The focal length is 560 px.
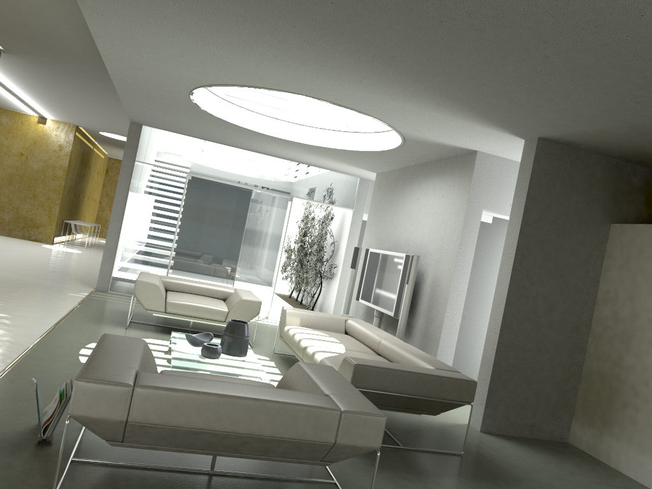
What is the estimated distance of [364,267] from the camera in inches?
319

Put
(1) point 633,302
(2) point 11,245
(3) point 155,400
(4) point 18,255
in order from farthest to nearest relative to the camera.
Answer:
(2) point 11,245 > (4) point 18,255 > (1) point 633,302 > (3) point 155,400

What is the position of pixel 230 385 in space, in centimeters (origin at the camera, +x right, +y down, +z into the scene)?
(-47, 69, 277)

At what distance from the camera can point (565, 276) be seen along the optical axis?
5.22 metres

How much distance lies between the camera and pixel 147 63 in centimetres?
528

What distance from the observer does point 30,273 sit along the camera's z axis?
9188 mm

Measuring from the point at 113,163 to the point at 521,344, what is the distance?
69.2 ft

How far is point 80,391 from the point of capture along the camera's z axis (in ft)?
7.99

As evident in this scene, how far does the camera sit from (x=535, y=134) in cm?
501

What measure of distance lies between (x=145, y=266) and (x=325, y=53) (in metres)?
6.04

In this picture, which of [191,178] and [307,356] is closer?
[307,356]

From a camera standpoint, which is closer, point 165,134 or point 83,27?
point 83,27

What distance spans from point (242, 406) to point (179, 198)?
6.98 metres

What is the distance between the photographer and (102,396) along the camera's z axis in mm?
2460

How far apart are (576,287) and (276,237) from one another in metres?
5.36

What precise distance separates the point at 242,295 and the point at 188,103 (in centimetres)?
239

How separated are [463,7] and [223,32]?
184 centimetres

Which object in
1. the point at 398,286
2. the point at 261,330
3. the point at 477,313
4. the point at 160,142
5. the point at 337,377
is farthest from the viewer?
the point at 160,142

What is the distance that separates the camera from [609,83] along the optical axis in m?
3.54

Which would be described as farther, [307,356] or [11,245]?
[11,245]

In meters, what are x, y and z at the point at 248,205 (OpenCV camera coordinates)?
(-1.29, -0.64, 9.40)

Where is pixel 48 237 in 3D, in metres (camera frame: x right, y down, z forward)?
(-7.47, -0.20, 15.20)

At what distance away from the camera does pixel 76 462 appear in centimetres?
291
